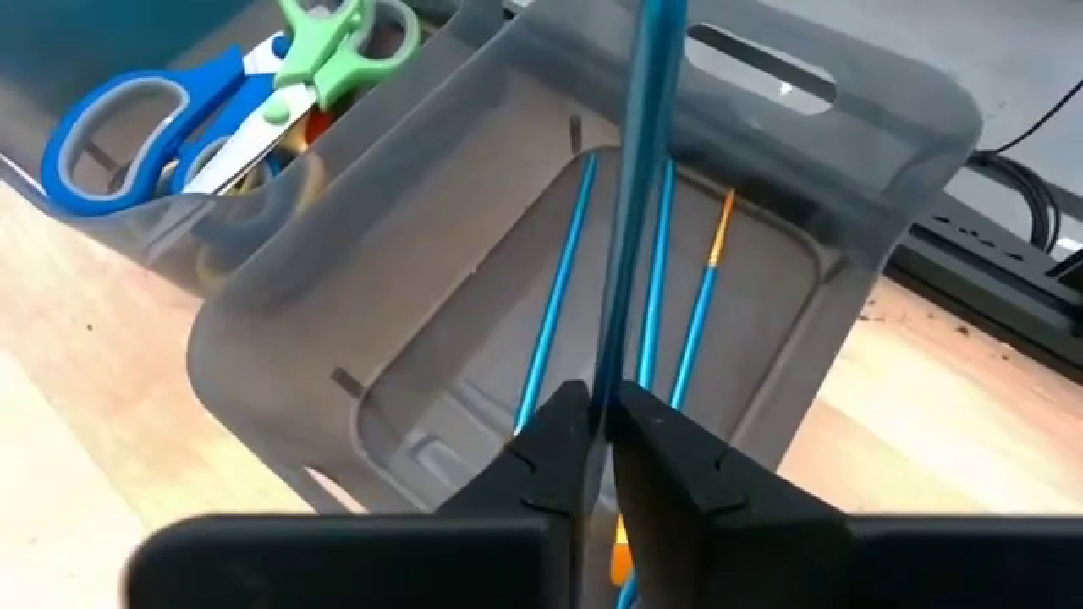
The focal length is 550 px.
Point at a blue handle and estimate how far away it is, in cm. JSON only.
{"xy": [200, 85], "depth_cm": 21.8}
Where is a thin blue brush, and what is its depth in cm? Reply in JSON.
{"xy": [550, 320], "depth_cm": 21.8}
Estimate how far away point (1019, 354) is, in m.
0.204
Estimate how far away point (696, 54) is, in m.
0.205
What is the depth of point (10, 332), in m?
0.227
